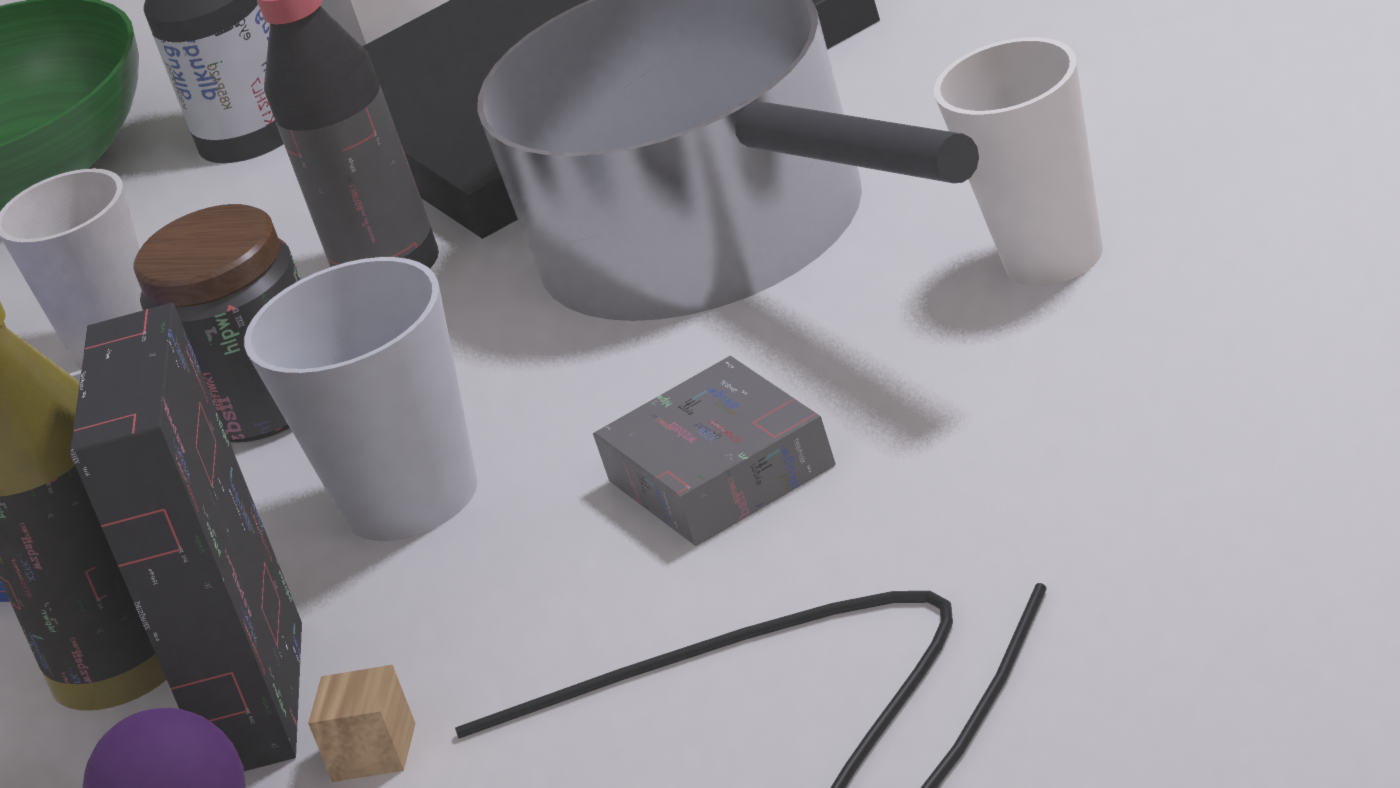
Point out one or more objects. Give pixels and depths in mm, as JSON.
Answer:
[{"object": "cup", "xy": [1028, 155], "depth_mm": 1900}, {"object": "box", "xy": [188, 533], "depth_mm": 1731}]

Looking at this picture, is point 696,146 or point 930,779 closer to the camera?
point 930,779

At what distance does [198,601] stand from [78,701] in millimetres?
145

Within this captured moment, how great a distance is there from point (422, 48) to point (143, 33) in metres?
0.250

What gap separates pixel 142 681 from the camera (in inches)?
73.37

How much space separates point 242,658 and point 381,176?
385mm

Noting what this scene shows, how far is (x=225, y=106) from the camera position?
7.399ft

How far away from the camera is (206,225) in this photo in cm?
201.4

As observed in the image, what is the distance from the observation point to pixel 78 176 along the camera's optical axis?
6.963 feet

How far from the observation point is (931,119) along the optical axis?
82.87 inches

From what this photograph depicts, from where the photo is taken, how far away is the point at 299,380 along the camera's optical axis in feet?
6.099

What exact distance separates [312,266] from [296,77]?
0.445 feet

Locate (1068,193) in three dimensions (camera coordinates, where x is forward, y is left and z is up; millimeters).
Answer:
(1919, -167, 91)

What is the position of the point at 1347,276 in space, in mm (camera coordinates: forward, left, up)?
(1883, -288, 52)

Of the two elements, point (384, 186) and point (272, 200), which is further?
point (272, 200)

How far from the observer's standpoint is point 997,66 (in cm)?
194.2

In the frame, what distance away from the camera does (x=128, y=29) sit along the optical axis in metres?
2.302

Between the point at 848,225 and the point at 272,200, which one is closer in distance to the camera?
the point at 848,225
